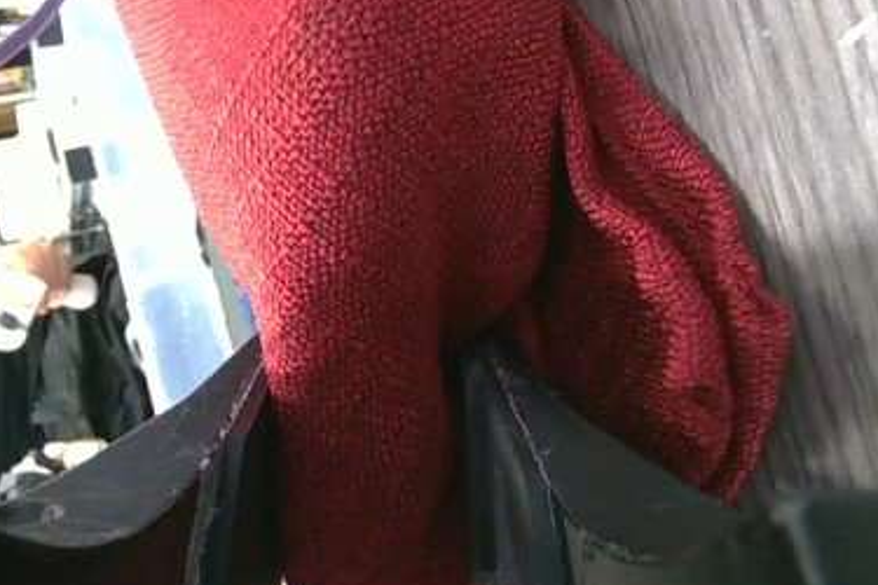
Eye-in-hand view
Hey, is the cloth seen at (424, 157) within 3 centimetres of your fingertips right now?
No
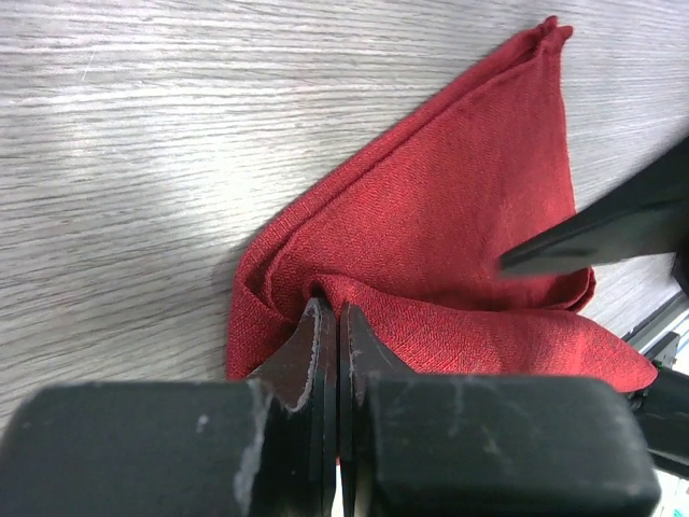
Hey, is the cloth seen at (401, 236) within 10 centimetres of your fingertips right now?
Yes
